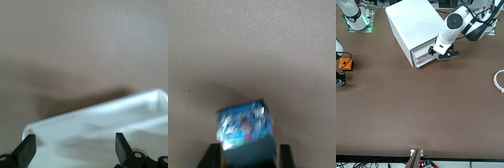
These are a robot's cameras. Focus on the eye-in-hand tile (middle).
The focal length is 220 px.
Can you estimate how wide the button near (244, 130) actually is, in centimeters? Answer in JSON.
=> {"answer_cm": 3.4}
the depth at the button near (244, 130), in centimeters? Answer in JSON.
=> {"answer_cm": 13.8}
